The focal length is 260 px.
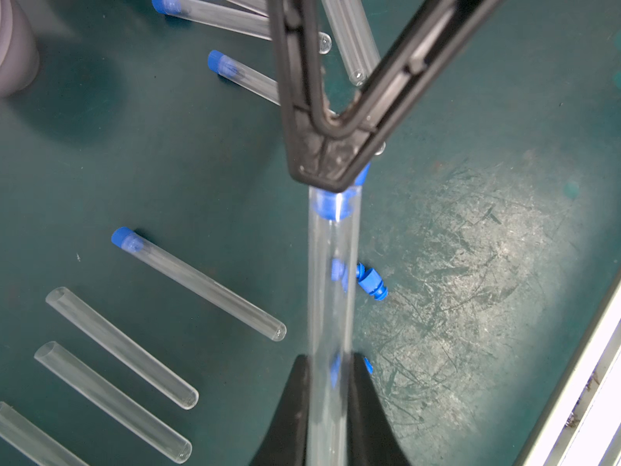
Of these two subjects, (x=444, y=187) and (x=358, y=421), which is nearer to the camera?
(x=358, y=421)

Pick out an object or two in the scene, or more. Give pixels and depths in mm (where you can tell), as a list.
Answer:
- stopper (332, 203)
- stoppered tube (201, 282): 220 mm
- clear test tube (332, 306)

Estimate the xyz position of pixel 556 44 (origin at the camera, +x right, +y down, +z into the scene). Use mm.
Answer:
(184, -132, 179)

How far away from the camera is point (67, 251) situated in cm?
24.2

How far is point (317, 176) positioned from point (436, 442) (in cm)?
21.9

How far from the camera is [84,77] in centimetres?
24.6

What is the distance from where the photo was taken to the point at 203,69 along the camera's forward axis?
0.745 ft

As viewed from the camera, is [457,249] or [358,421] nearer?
[358,421]

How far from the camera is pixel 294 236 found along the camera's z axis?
20.9cm

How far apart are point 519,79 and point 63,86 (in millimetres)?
385

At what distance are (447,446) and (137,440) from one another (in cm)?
24.3

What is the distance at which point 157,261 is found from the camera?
22.7 cm

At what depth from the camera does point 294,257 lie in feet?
0.68

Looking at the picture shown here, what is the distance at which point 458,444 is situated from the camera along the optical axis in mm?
185

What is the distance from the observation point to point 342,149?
2.40 inches

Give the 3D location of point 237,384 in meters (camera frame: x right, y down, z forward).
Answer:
(-0.057, 0.111, 0.212)

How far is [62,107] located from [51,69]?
0.04m

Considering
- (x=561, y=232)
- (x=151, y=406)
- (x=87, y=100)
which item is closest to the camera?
(x=561, y=232)
